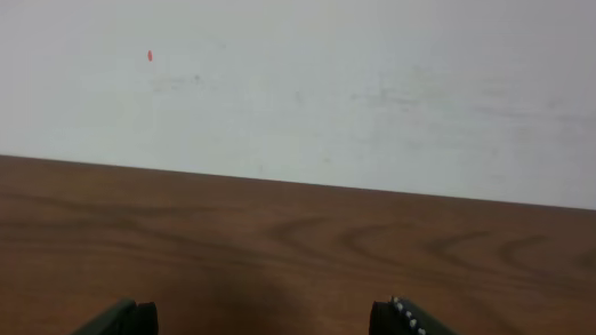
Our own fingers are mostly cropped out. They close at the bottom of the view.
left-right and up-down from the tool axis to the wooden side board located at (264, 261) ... left 0.2 cm and down 20.0 cm
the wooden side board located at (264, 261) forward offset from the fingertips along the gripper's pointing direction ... 28.7 cm
